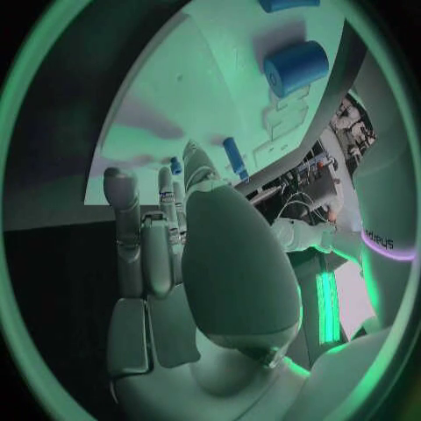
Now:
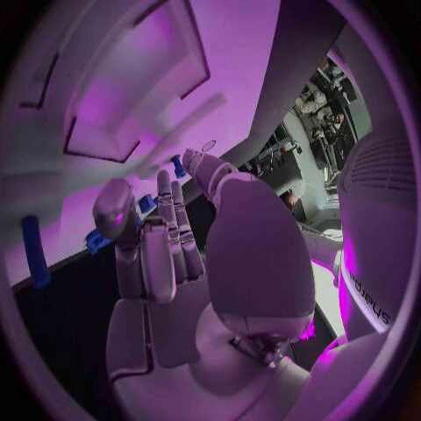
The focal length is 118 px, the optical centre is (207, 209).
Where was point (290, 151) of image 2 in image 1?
[326, 166]
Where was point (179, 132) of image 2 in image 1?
[280, 137]
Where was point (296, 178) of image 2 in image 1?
[332, 194]
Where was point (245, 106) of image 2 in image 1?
[303, 129]
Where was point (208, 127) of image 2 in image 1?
[287, 138]
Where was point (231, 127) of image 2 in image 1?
[294, 140]
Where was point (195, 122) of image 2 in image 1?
[286, 134]
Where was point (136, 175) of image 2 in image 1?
[253, 153]
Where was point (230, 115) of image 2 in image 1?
[296, 133]
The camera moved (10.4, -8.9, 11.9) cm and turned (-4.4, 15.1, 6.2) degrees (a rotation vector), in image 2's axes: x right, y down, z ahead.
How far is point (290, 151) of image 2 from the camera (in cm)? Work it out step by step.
Match in image 1: (326, 166)
Lens distortion: too large to triangulate
Estimated depth ≈ 119.7 cm
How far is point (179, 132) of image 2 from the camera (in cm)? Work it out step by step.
Match in image 1: (280, 137)
Lens distortion: too large to triangulate
Estimated depth ≈ 9.7 cm
